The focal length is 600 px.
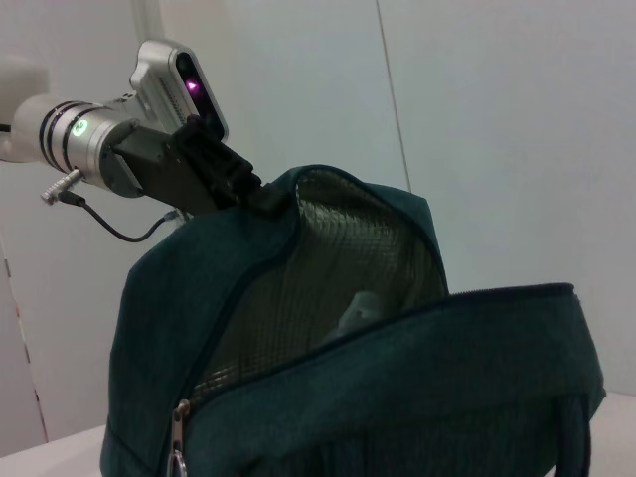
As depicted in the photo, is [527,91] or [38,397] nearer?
[527,91]

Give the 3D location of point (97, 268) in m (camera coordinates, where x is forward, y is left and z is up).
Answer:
(1.412, 0.529, -0.066)

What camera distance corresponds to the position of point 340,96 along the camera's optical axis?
771 mm

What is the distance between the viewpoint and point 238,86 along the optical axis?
1007 millimetres

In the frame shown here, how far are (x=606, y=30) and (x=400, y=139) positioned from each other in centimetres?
26.6

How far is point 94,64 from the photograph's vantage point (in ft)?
4.402

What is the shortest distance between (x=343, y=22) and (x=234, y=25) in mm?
312

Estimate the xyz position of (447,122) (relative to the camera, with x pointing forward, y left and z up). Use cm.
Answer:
(62.0, -12.6, 12.1)

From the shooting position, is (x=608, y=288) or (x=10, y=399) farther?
(x=10, y=399)

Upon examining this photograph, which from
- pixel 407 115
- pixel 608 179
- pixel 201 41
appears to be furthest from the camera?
pixel 201 41

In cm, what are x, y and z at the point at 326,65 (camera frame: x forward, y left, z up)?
(78.2, -0.2, 22.7)

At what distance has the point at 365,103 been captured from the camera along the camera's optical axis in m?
0.731

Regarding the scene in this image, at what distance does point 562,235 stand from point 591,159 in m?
0.072

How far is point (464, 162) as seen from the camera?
0.610 metres

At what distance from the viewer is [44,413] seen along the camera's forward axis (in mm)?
1390

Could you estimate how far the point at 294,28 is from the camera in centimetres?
82.7

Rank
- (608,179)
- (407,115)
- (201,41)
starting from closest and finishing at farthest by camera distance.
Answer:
1. (608,179)
2. (407,115)
3. (201,41)

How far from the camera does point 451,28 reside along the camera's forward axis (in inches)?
23.06

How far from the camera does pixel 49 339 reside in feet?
4.569

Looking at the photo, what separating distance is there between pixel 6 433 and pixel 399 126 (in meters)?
1.207

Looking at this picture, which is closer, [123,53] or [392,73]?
[392,73]

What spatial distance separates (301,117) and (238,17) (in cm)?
22.7

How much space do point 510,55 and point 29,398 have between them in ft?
4.293
